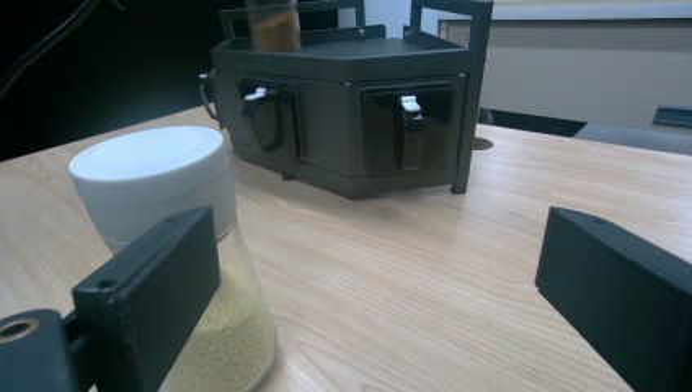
Point (454, 224) is how far from the camera (inches)? Roughly is fine. -> 13
What is the distance between the camera and point (653, 80) (inches)? Roughly is fine. -> 47
What's the length of the vector from point (165, 93) to point (653, 80) (inches)? Roughly is fine. -> 62
Which sits in front relative to the camera, point (165, 93) or point (46, 239)? -> point (46, 239)
What is the depth value of point (627, 43) (inches)? Roughly is fine. -> 47
